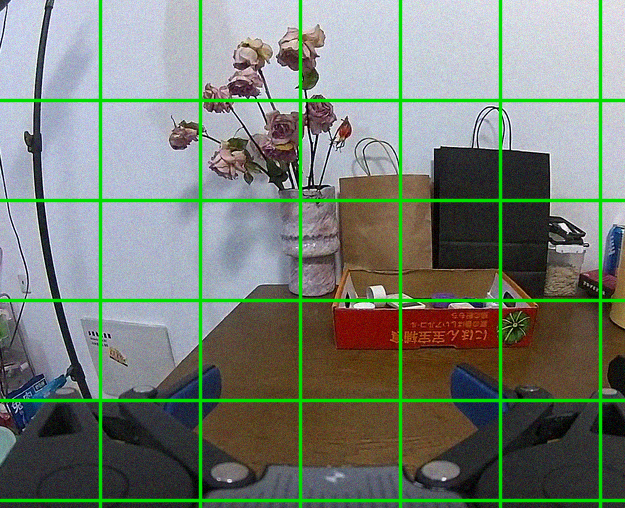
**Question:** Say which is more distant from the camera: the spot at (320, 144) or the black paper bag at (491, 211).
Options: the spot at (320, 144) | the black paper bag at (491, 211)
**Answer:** the spot at (320, 144)

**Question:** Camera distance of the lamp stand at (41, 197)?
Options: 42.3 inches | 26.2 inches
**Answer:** 26.2 inches

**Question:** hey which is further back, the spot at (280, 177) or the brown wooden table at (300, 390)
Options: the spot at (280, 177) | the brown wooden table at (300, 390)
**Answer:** the spot at (280, 177)

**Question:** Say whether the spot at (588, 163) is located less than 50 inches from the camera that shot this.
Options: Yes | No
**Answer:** Yes

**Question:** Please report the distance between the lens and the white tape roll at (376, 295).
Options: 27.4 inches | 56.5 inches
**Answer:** 27.4 inches

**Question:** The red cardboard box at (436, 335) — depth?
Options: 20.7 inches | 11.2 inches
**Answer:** 20.7 inches

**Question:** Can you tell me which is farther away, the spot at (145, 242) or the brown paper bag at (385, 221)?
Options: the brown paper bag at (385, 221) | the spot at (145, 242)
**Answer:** the spot at (145, 242)

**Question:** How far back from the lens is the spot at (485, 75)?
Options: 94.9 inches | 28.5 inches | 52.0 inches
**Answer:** 28.5 inches

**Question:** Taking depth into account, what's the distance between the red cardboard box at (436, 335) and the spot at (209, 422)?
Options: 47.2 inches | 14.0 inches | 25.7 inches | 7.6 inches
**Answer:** 14.0 inches

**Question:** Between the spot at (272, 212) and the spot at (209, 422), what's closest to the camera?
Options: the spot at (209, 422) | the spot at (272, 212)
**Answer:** the spot at (209, 422)

